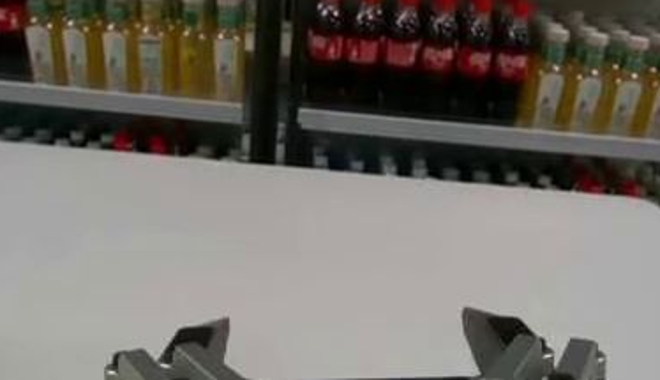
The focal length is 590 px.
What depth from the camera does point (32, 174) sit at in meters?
0.569

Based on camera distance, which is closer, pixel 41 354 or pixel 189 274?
pixel 41 354

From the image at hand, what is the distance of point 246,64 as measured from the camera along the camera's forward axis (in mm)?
1032

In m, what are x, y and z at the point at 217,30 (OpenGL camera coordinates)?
(-0.212, 0.299, -1.113)

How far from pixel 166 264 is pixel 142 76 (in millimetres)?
787

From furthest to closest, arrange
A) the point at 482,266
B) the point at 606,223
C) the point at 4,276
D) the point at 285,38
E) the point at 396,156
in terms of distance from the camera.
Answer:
the point at 396,156, the point at 285,38, the point at 606,223, the point at 482,266, the point at 4,276

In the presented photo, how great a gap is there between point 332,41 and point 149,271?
75.6 cm

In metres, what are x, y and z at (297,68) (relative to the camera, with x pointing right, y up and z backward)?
(-0.061, 0.227, -1.102)

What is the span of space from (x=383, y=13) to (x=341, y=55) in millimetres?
115

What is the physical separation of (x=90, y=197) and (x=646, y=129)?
1026 mm

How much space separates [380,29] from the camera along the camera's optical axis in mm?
1095

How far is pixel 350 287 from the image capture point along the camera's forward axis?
1.423ft

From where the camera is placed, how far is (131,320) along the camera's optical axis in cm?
37.4

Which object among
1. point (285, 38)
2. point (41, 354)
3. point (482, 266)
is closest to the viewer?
point (41, 354)

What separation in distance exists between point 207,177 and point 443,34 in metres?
0.655

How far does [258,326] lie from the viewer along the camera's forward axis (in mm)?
381

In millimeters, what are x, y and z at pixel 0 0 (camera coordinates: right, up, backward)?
(-615, 352, -1099)

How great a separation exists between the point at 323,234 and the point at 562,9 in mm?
1086

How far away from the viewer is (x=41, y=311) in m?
0.375

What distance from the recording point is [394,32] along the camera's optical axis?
3.573 ft

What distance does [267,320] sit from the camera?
38.6 centimetres

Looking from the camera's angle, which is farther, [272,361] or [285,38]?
[285,38]

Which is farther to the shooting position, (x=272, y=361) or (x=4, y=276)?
(x=4, y=276)
